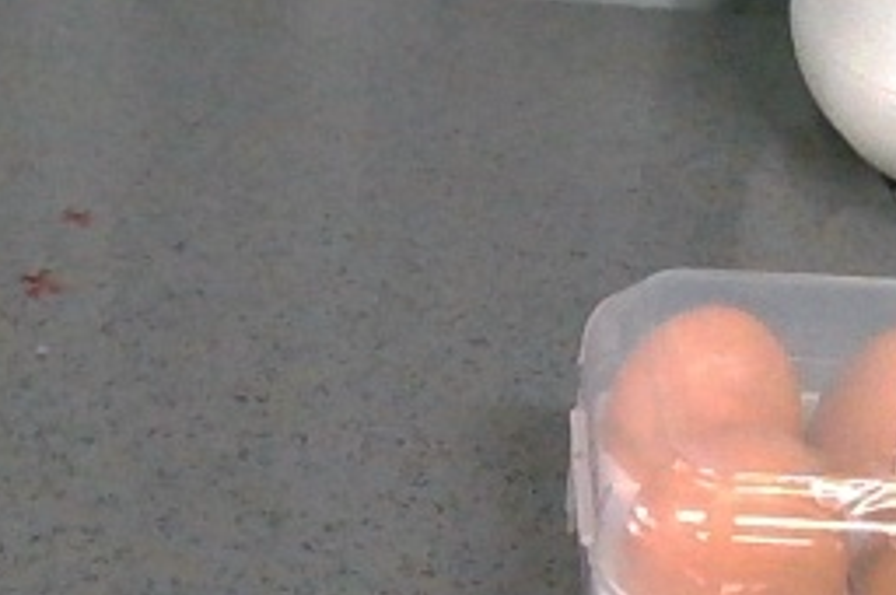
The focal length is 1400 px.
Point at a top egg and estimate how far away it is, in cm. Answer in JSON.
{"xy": [705, 376], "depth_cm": 29.0}
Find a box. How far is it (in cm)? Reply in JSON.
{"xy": [859, 530], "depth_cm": 25.2}
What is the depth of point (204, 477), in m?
0.346
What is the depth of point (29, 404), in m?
0.370
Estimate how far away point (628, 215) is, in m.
0.496
